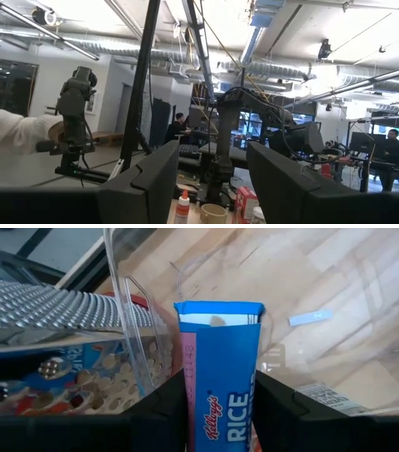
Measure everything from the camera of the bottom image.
(1) What's the depth of the blue cereal carton seen at (x=219, y=371) in this frame?
Solution: Approx. 2.6 in.
(2) Please report the up or down distance, in the wrist camera image, between the gripper's pointing line and the blue cereal carton seen at (x=219, y=371).
Solution: 0.9 in up.
